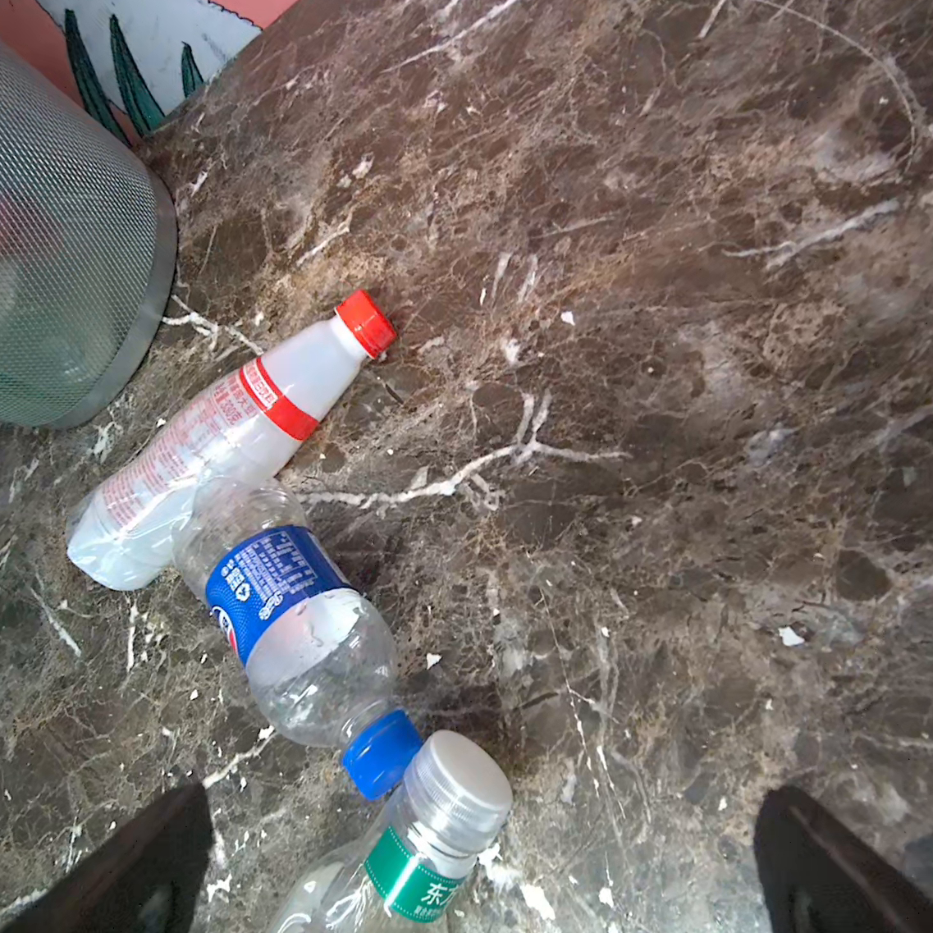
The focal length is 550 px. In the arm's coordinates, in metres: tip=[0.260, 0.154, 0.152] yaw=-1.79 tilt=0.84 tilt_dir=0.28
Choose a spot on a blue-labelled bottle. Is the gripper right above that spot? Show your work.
Blue-labelled bottle: at (308, 632)
Spot straight below the gripper: (642, 721)
Offset right in the picture: about -0.119 m
Offset up in the picture: about 0.033 m
Picture right, in the arm's axes = (cos(yaw), sin(yaw)) = (cos(-1.79), sin(-1.79)) = (-0.217, -0.976)
Picture up, in the arm's axes = (-sin(yaw), cos(yaw)) = (0.976, -0.217)
Move = offset right * picture right + offset up * picture up = -0.119 * (-0.217, -0.976) + 0.033 * (0.976, -0.217) = (0.058, 0.109) m
Goal = tip + move = (0.260, 0.154) + (0.058, 0.109) = (0.318, 0.263) m
Distance to move = sqrt(0.058^2 + 0.109^2) = 0.123 m
Lined up (within 0.02 m)? 0.123 >= 0.02, so no
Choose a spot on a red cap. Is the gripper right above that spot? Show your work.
Red cap: at (363, 317)
Spot straight below the gripper: (642, 721)
Offset right in the picture: about -0.118 m
Offset up in the picture: about 0.180 m
Picture right, in the arm's axes = (cos(yaw), sin(yaw)) = (cos(-1.79), sin(-1.79)) = (-0.217, -0.976)
Picture up, in the arm's axes = (-sin(yaw), cos(yaw)) = (0.976, -0.217)
Move = offset right * picture right + offset up * picture up = -0.118 * (-0.217, -0.976) + 0.180 * (0.976, -0.217) = (0.201, 0.076) m
Goal = tip + move = (0.260, 0.154) + (0.201, 0.076) = (0.461, 0.230) m
Distance to move = sqrt(0.201^2 + 0.076^2) = 0.215 m
Lined up (within 0.02 m)? 0.215 >= 0.02, so no
